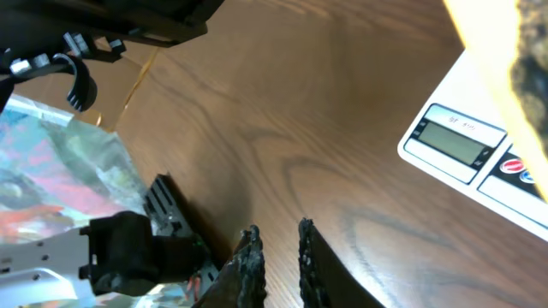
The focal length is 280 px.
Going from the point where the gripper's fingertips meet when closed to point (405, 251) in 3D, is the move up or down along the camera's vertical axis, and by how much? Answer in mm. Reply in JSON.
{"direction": "down", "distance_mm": 62}

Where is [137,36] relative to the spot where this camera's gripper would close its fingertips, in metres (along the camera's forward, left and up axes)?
(0.016, 0.054, 0.082)

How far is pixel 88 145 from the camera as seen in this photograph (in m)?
0.796

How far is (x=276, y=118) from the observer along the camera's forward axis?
16.70 inches

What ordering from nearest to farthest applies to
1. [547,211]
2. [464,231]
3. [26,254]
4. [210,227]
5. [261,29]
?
[547,211] → [464,231] → [26,254] → [210,227] → [261,29]

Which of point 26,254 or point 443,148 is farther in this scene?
point 26,254

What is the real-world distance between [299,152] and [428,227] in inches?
6.97

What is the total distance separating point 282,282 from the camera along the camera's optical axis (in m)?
0.341

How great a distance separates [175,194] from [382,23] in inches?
17.14

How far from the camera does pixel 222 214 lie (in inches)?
17.19

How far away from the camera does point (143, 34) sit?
0.364 feet

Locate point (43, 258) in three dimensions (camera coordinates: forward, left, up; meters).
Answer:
(0.283, 0.235, -0.110)

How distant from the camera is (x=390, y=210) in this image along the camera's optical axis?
11.41 inches

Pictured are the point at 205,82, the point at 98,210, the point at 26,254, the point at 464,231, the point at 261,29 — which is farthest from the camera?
the point at 98,210

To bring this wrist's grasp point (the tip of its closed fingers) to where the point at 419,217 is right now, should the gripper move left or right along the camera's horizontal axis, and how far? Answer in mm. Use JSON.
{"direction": "right", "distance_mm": 146}

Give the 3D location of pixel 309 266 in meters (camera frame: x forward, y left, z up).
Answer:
(0.073, -0.010, -0.030)

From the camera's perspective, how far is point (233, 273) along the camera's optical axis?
71 mm

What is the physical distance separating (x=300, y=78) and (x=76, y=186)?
0.783 meters

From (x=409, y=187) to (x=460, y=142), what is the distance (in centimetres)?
6.4

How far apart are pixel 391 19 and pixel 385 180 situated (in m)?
0.211

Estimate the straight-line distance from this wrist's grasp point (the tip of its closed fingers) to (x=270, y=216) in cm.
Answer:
29.1

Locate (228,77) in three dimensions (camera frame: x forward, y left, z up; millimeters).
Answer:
(530, 82, 143)

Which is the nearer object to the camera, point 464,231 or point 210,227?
point 464,231

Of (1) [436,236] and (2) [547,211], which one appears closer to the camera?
(2) [547,211]

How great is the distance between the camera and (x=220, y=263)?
40.4cm

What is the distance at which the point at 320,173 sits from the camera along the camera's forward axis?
352 millimetres

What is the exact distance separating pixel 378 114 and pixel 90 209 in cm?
92.8
